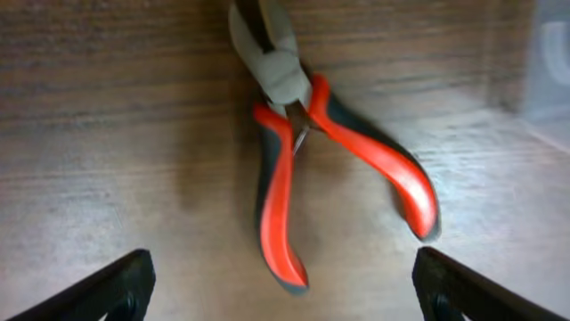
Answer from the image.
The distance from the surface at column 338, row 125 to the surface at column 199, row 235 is 7 centimetres.
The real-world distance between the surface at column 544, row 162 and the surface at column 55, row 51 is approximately 18 centimetres.
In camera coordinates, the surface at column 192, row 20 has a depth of 8 centimetres.
